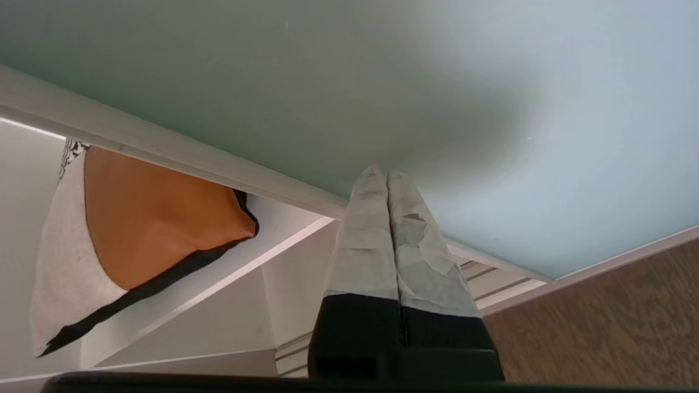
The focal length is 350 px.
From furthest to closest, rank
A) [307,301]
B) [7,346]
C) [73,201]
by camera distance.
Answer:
[307,301]
[7,346]
[73,201]

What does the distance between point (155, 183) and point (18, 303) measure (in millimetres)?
445

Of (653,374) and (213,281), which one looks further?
(653,374)

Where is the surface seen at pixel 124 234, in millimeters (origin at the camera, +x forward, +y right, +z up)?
(356, -232, -37)

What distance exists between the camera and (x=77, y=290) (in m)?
0.40

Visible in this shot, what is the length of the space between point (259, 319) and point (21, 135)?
0.65 metres

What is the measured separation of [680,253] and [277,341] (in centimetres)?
89.8

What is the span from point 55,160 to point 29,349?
355mm

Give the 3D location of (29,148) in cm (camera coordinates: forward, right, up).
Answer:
(66.8, -62.2, 9.7)

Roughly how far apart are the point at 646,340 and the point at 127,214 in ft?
2.68

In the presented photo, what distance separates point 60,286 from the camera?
0.40 meters

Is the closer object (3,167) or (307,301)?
(3,167)

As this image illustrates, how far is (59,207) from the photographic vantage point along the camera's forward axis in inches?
16.62

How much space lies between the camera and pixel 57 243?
1.336 feet

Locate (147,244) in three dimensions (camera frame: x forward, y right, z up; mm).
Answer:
(344, -201, -46)

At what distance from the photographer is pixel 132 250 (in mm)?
356

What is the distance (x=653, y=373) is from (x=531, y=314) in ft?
0.65

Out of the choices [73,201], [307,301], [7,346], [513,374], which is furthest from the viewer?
[307,301]

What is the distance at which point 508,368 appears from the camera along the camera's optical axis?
2.293 ft

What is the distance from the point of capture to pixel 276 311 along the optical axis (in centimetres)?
97.5

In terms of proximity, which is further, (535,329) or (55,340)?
(535,329)

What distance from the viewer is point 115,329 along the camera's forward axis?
538 millimetres

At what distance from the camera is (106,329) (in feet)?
1.81
